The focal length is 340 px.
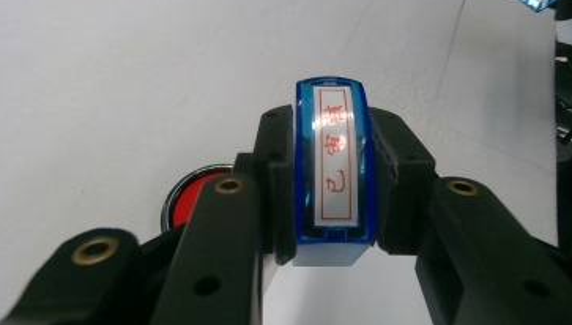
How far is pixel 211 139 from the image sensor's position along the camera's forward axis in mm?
244

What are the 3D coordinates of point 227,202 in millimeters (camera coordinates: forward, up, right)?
(73, -9, -12)

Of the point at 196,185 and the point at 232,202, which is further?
the point at 196,185

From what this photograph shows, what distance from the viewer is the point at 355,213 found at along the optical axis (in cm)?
9.3

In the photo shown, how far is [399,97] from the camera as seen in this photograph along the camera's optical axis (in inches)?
11.30

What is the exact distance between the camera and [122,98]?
0.257 meters

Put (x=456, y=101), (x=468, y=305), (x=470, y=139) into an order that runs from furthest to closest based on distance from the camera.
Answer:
(x=456, y=101) > (x=470, y=139) > (x=468, y=305)

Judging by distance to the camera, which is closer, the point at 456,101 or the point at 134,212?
the point at 134,212

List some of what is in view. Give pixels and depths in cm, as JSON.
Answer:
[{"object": "blue stamp", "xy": [333, 169], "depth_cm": 9.3}]

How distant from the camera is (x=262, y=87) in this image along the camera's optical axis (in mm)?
276

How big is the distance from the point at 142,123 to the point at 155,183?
0.165 ft

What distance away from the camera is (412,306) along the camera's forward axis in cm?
19.4

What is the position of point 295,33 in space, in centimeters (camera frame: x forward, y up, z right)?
(31.6, 11.8, 0.9)

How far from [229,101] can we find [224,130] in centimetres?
2.8

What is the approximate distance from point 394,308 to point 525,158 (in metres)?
0.172

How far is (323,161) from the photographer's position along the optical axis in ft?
0.306

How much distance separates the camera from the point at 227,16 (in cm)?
31.9

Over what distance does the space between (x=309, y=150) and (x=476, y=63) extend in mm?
304
